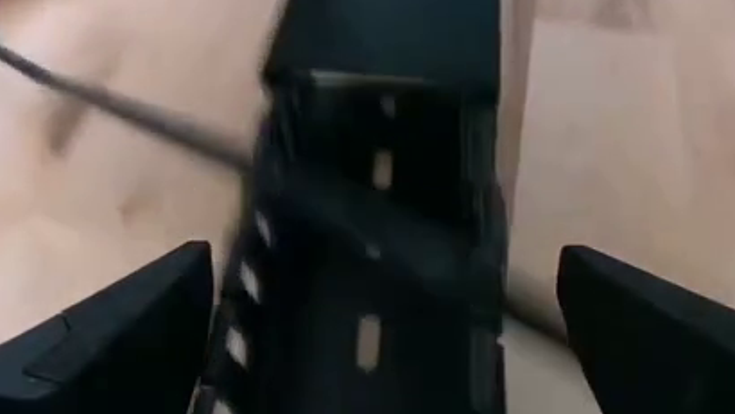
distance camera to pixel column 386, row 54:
119 mm
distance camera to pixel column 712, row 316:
79 mm
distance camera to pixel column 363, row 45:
121 mm
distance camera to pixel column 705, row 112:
179 mm
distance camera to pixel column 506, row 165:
169 mm
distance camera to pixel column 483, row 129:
115 mm
